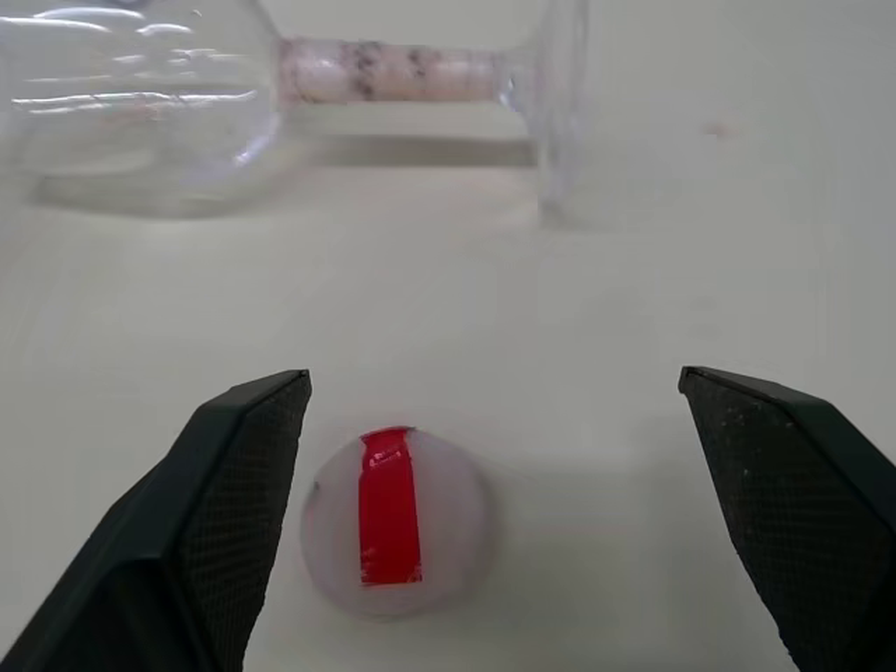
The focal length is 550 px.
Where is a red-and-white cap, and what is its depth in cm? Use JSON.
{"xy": [396, 521], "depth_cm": 10.3}
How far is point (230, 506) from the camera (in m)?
0.067
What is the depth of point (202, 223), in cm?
16.7
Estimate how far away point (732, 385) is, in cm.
8.7
